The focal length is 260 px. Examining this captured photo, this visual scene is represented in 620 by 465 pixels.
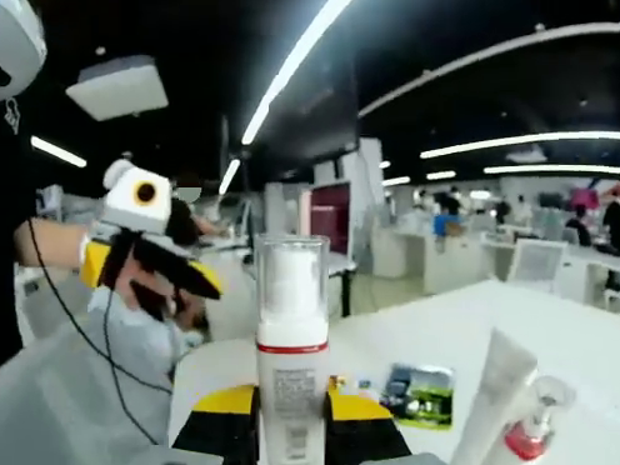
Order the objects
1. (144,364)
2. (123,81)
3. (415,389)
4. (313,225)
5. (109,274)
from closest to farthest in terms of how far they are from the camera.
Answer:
(109,274), (415,389), (144,364), (313,225), (123,81)

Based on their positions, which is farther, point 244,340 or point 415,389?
point 244,340

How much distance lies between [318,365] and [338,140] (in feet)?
1.961

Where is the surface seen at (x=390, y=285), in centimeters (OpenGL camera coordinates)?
(109.8, -69.6, -342.5)

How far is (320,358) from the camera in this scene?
90mm

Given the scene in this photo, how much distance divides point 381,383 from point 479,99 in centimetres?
410.1

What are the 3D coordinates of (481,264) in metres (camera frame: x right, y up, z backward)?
(1.678, -0.251, -2.183)

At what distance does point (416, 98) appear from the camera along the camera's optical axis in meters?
3.347

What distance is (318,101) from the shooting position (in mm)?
690

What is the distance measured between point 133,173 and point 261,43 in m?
2.621

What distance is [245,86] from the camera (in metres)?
2.824

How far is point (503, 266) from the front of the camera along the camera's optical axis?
202.4 centimetres

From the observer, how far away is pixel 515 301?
664 millimetres

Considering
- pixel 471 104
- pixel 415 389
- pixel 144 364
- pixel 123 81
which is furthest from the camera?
pixel 471 104

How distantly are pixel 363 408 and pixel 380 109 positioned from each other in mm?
4458

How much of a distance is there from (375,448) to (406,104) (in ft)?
14.276

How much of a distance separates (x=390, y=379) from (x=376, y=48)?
10.114 ft

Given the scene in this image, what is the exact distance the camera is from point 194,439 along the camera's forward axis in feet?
0.184

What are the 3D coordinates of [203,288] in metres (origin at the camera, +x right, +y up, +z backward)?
(-0.090, -0.046, -0.208)

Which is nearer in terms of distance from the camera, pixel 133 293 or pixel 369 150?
pixel 133 293

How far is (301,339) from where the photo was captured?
89 mm

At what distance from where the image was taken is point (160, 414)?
1.059ft

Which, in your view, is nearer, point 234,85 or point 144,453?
point 144,453
